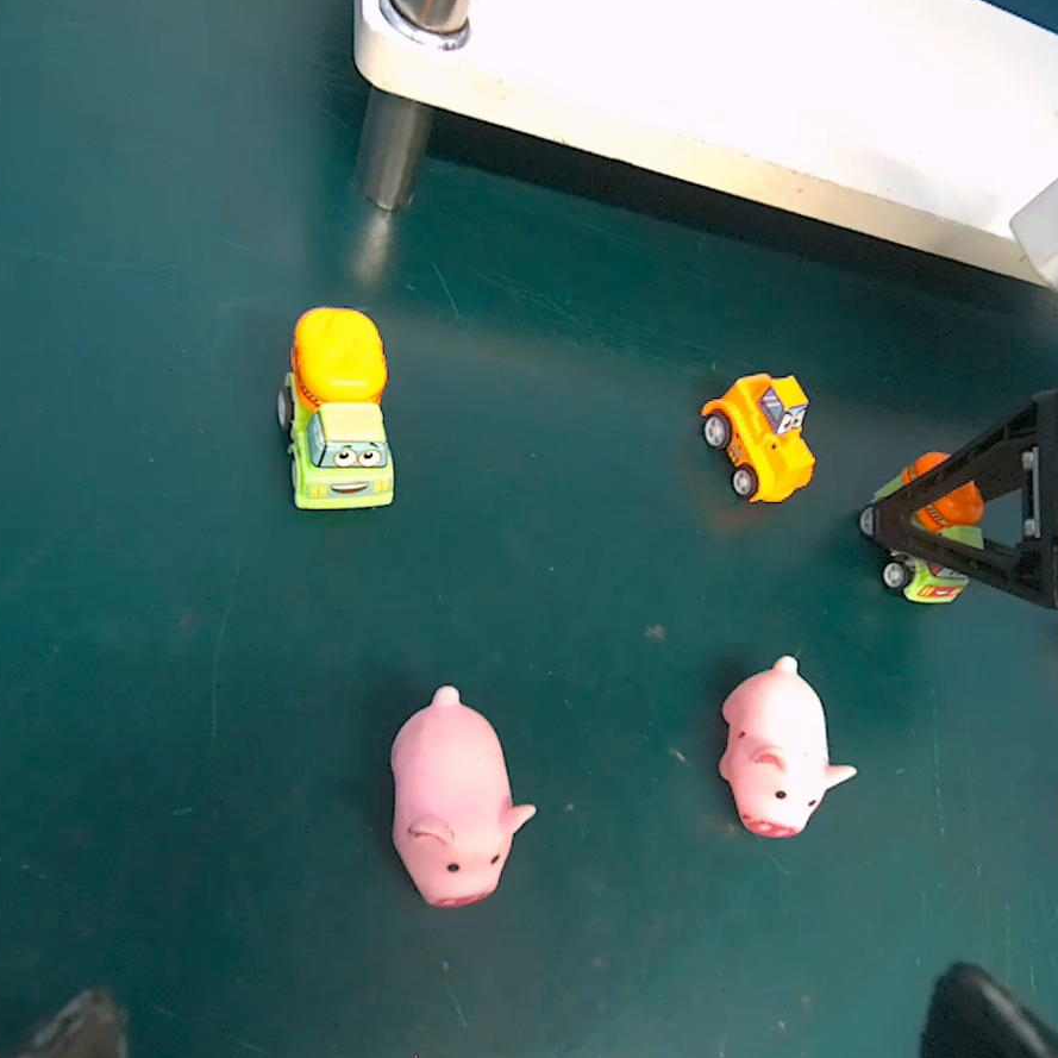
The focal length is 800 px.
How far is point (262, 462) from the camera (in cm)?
24.4
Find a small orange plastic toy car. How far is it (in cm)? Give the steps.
Pixel: (752, 424)
Edge pixels: (735, 383), (797, 489)
Span in pixels = sqrt((797 - 735)**2 + (489 - 383)**2) = 123 px
Real span ~ 4.4 cm
Distance from the camera = focal length * real span / span in pixels = 800 * 4.4 / 123 = 28.6 cm
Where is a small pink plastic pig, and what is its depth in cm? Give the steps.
Pixel: (458, 820)
Edge pixels: (393, 829), (505, 770)
Span in pixels = sqrt((505 - 393)**2 + (829 - 770)**2) = 127 px
Real span ~ 3.1 cm
Distance from the camera = focal length * real span / span in pixels = 800 * 3.1 / 127 = 19.5 cm
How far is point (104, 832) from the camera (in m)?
0.19
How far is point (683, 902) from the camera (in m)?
0.23
